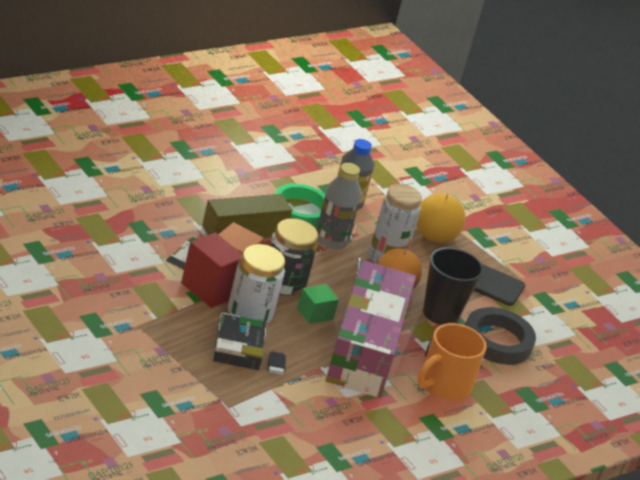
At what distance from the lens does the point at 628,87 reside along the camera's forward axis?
5583mm

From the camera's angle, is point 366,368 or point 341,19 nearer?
point 366,368

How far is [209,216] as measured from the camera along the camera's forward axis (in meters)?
3.131

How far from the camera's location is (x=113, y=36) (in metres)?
3.468

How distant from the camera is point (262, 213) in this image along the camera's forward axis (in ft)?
10.290

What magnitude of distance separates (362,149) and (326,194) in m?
0.125

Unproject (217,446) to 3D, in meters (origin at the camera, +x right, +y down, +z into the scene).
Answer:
(-0.142, 0.285, 2.744)

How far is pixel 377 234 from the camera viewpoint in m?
3.150

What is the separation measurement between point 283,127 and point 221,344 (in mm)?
673

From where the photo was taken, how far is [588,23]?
19.191ft

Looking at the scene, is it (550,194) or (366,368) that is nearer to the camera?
(366,368)

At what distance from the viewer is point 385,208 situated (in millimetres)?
3119

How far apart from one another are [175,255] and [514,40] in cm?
276.2

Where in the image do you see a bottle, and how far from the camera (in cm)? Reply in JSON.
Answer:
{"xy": [339, 208], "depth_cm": 314.2}

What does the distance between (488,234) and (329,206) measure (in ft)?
1.049

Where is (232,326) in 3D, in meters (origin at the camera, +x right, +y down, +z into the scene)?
(-0.129, 0.127, 2.922)

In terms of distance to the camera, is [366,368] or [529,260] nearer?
[366,368]

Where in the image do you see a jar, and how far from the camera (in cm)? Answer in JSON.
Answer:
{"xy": [395, 220], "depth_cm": 311.6}

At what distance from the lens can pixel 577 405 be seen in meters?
2.994
